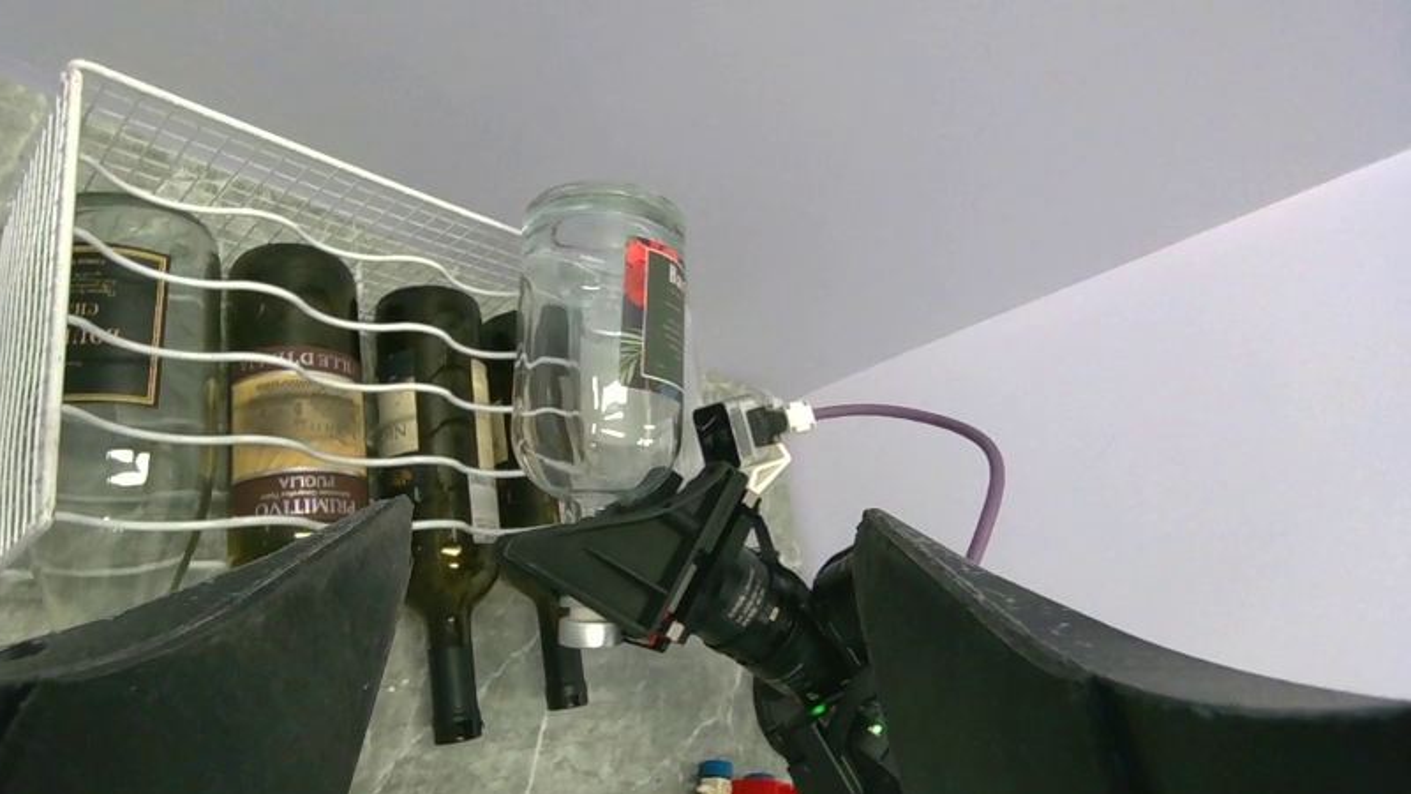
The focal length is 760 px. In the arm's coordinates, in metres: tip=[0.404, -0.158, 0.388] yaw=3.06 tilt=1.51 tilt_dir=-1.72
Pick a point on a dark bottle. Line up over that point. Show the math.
Dark bottle: pixel (524, 507)
Where the gripper would land: (63, 755)
Error right in the image ≈ 0.179 m
Error up in the image ≈ 0.173 m
Image right, in the arm's axes = (cos(yaw), sin(yaw)) = (cos(3.06), sin(3.06)) = (-0.997, 0.082)
Image up, in the arm's axes = (-sin(yaw), cos(yaw)) = (-0.082, -0.997)
Move = error right × image right + error up × image up = 0.179 × (-0.997, 0.082) + 0.173 × (-0.082, -0.997) = (-0.193, -0.158) m
Target = tip + move = (0.404, -0.158) + (-0.193, -0.158) = (0.211, -0.316) m
Distance to move = √((-0.193)² + (-0.158)²) = 0.249 m
Lined up before the move (within 0.02 m)? 0.249 ≥ 0.02, so no
